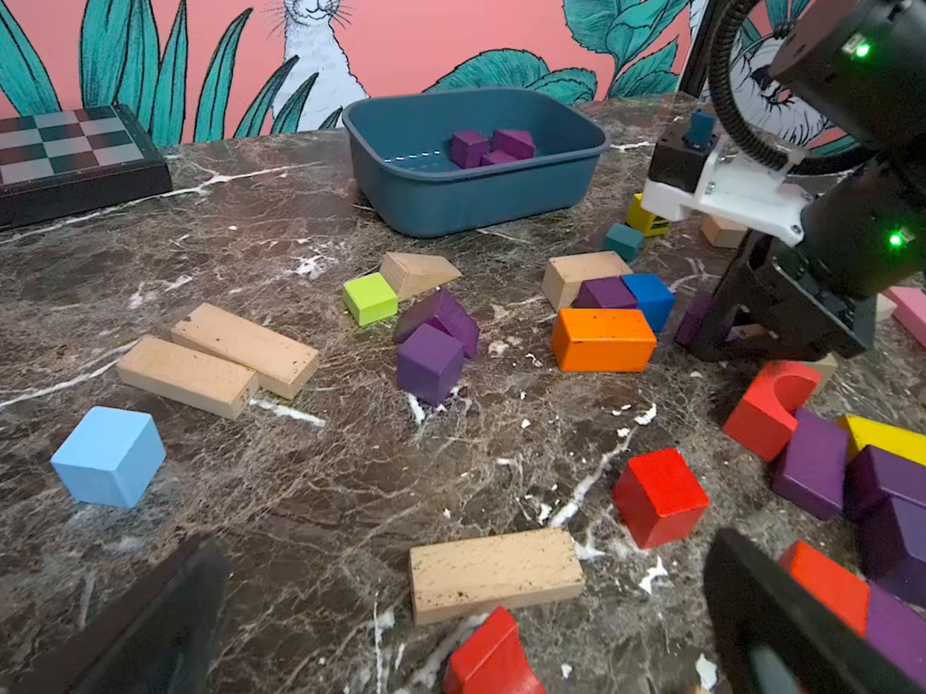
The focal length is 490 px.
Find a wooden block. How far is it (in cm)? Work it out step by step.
Position in the image: (471, 577)
Opposite edges: (412, 587), (576, 557)
Size in the image = sqrt((576 - 412)^2 + (587 - 557)^2) = 167 px
Actual size ≈ 7.3 cm
Distance from the camera = focal length * actual size / size in the image = 490 * 7.3 / 167 = 21.4 cm
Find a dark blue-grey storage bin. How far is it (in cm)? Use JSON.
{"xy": [432, 198], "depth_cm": 40.4}
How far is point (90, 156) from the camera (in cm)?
41.6
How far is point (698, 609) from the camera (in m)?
0.223
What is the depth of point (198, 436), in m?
0.263
